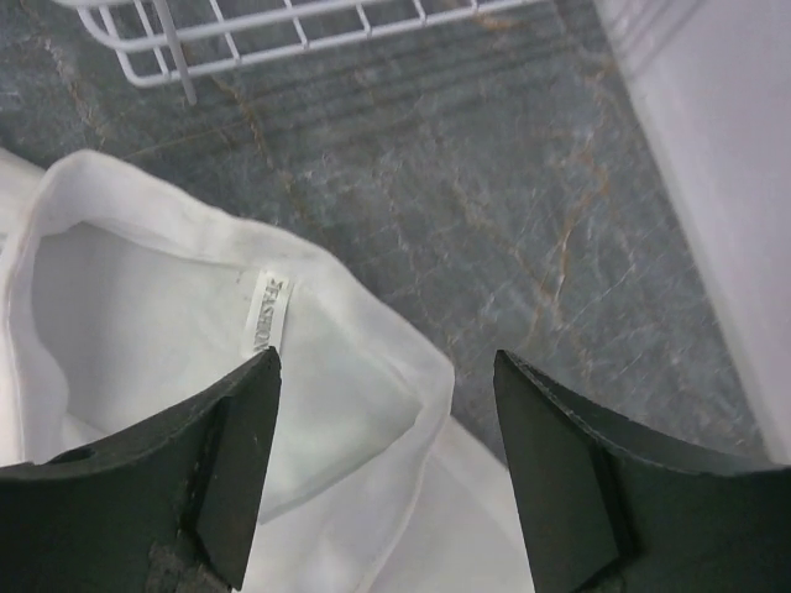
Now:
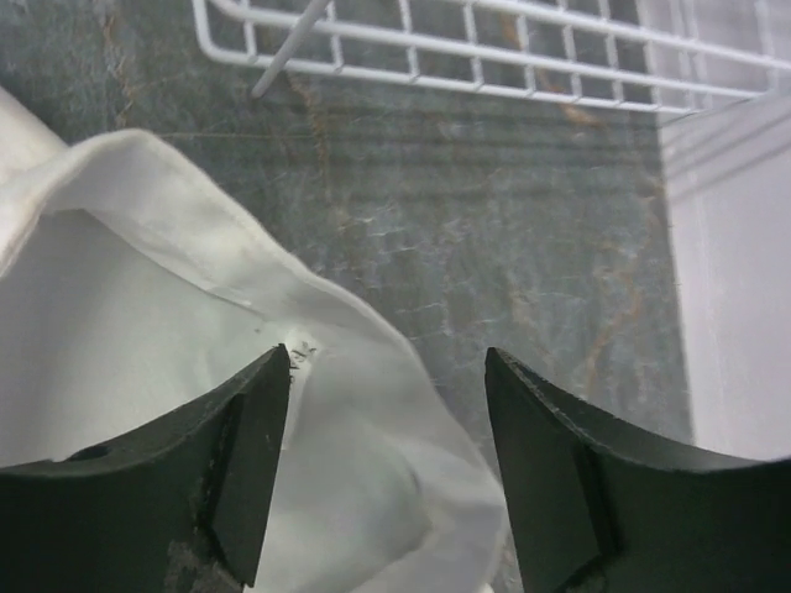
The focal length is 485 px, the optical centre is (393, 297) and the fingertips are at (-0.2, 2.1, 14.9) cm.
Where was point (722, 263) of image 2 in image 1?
[700, 115]
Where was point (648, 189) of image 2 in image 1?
[594, 68]
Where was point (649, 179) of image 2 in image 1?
[594, 58]
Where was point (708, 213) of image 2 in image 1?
[675, 70]
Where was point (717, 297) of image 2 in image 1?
[705, 151]
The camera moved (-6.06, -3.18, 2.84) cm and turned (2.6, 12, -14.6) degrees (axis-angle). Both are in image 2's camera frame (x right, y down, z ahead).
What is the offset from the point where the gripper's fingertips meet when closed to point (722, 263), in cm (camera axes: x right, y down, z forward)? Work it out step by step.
Match in image 1: (700, 115)
Lens distortion: small
With the camera's turn undone = (700, 115) rotated by (-2.6, -12, 14.6) degrees = (599, 218)
Disparity in x = 599 − 722 = -123 px
Pixels from centre = 599 − 393 = 206 px
Depth = (focal length × move right − pixels from centre × move ahead) ÷ disparity = (485 × (-6.06) − 206 × 2.84) ÷ (-123) = (-2939.1 − 585.04) ÷ (-123) = -3524.14 ÷ (-123) = 28.7 cm
Right of the camera ≈ 19.8 cm
Down from the camera ≈ -2.0 cm
Offset = (right, down, depth) − fingertips = (19.8, -2.0, 28.7) − (-0.2, 2.1, 14.9) = (20.0, -4.1, 13.8) cm
Between the fingers? no
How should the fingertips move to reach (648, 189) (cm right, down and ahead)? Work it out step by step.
Match in image 1: (594, 68)
Lens distortion: small
With the camera's turn undone = (594, 68) rotated by (-2.6, -12, 14.6) degrees = (525, 149)
Disparity in x = 525 − 648 = -123 px
Pixels from centre = 525 − 393 = 132 px
Depth = (focal length × move right − pixels from centre × move ahead) ÷ disparity = (485 × (-6.06) − 132 × 2.84) ÷ (-123) = (-2939.1 − 374.88) ÷ (-123) = -3313.98 ÷ (-123) = 26.9 cm
Right of the camera = (x − centre x) × depth ÷ focal length = (648 − 393) × 26.9 ÷ 485 = 14.1 cm
Down from the camera = (y − centre y) × depth ÷ focal length = (189 − 297) × 26.9 ÷ 485 = -6.0 cm
Offset = (right, down, depth) − fingertips = (14.1, -6.0, 26.9) − (-0.2, 2.1, 14.9) = (14.3, -8.1, 12.0) cm
Between the fingers? no
